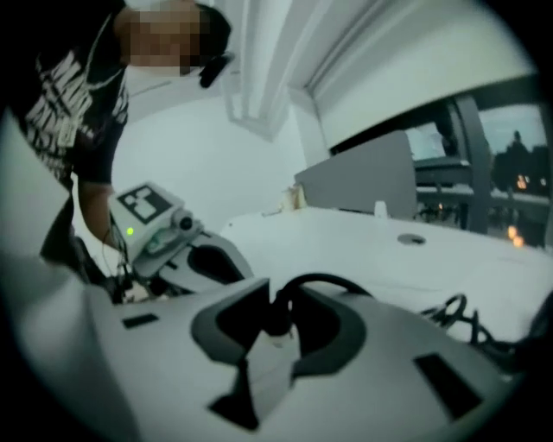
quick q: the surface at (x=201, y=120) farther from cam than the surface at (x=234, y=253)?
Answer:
Yes.
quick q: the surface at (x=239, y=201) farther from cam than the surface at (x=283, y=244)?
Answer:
Yes.
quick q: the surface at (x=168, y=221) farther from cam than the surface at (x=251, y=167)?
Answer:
No.
